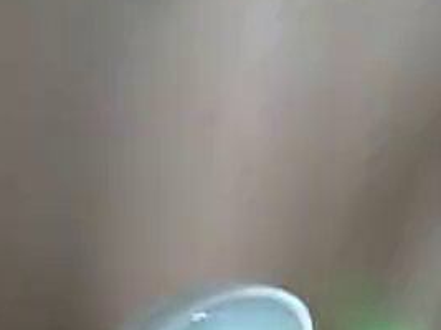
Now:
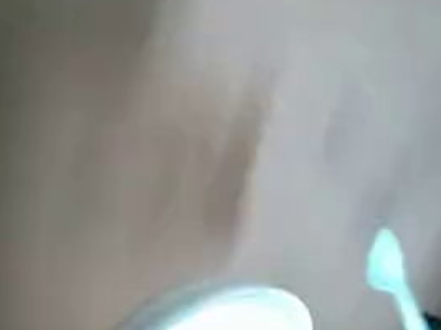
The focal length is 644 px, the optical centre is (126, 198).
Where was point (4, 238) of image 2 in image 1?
[123, 132]
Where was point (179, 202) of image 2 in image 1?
[277, 89]
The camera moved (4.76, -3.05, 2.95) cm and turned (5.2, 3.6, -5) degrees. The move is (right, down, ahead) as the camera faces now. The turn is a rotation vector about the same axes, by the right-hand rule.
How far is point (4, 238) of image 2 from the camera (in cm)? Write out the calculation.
In image 1: (123, 132)
Lens distortion: small
Corrected for the turn = (123, 132) rotated by (-5.2, -3.6, 5) degrees = (86, 189)
Disparity in x = 86 − 4 = 82 px
Pixels from centre = 86 − 126 = -40 px
Depth = (focal length × move right − pixels from centre × move ahead) / disparity = (644 × 4.76 − (-40) × 2.95) / 82 = (3065.44 − (-118)) / 82 = 3183.44 / 82 = 38.8 cm
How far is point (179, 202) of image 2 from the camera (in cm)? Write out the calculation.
In image 1: (277, 89)
Lens distortion: small
Corrected for the turn = (277, 89) rotated by (-5.2, -3.6, 5) degrees = (240, 161)
Disparity in x = 240 − 179 = 61 px
Pixels from centre = 240 − 126 = 114 px
Depth = (focal length × move right − pixels from centre × move ahead) / disparity = (644 × 4.76 − 114 × 2.95) / 61 = (3065.44 − 336.3) / 61 = 2729.14 / 61 = 44.7 cm
